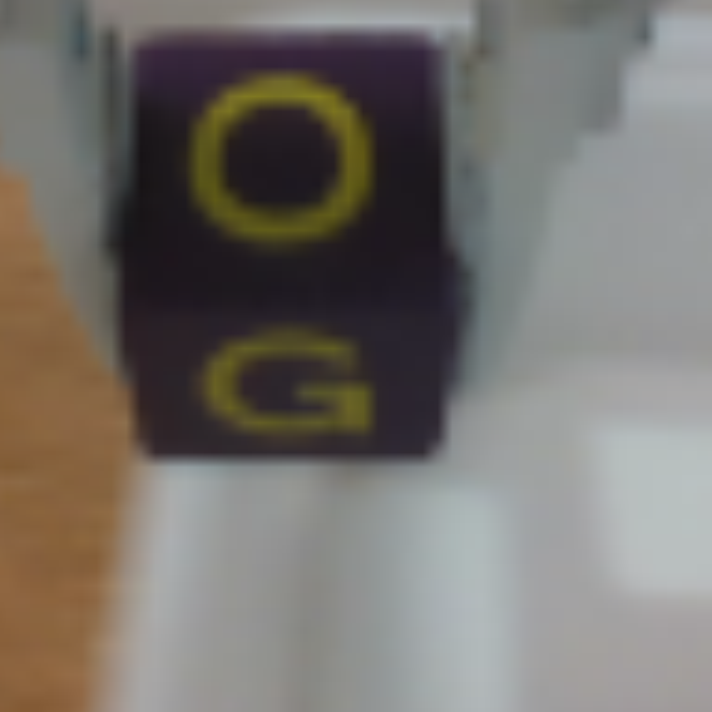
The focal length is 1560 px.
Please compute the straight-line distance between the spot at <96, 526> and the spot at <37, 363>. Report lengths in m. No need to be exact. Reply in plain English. The distance separating the spot at <96, 526> and the spot at <37, 363> is roughly 0.05 m.
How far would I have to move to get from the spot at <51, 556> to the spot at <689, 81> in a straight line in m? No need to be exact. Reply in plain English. The direct distance between the spot at <51, 556> and the spot at <689, 81> works out to 0.18 m.
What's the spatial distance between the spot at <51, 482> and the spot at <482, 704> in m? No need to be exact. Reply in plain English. The actual distance between the spot at <51, 482> and the spot at <482, 704> is close to 0.13 m.
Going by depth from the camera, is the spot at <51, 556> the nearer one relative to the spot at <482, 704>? No.
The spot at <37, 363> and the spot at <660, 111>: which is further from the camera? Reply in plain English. As for the spot at <37, 363> and the spot at <660, 111>, the farther away is the spot at <37, 363>.
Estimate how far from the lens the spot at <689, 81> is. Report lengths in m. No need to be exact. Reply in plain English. The spot at <689, 81> appears at a camera distance of 0.32 m.
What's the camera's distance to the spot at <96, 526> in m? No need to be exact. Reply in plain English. The camera is separated from the spot at <96, 526> by 0.37 m.
